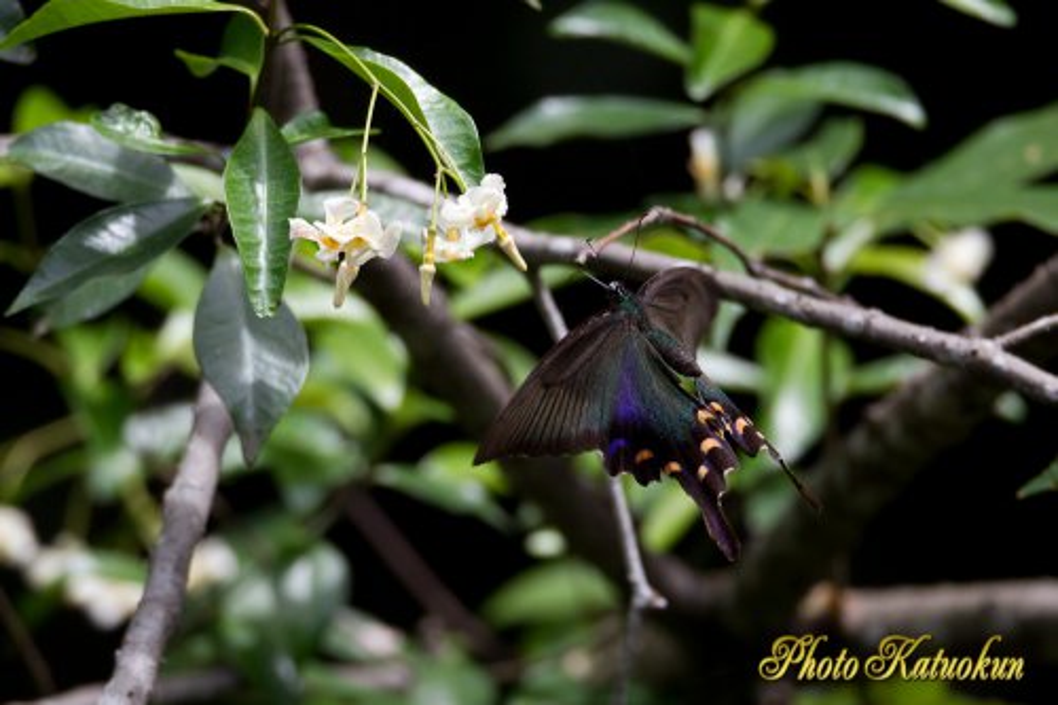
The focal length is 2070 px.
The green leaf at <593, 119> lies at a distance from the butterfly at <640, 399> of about 24 centimetres.
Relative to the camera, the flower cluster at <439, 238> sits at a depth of 47 centimetres.
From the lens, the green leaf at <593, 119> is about 70 centimetres away.
